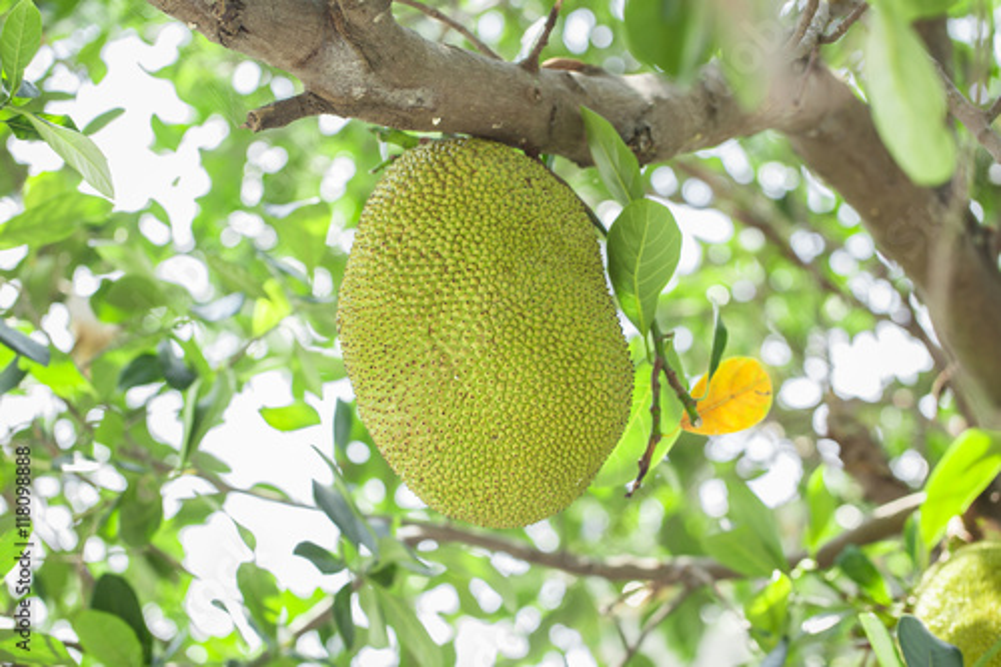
the green leaf located at 643,259 overall length = 11.2 cm
distance from camera to the green jackfruit located at 483,335 = 107.0 cm
width of the yellow leaf located at 731,397 = 6.6 cm
the green leaf located at 643,259 width (real) = 5.9 cm
the jackfruit stem located at 657,401 size along longest axis = 15.1 cm
the green jackfruit located at 483,335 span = 33.3 cm
measured depth of the yellow leaf located at 731,397 = 118.9 cm
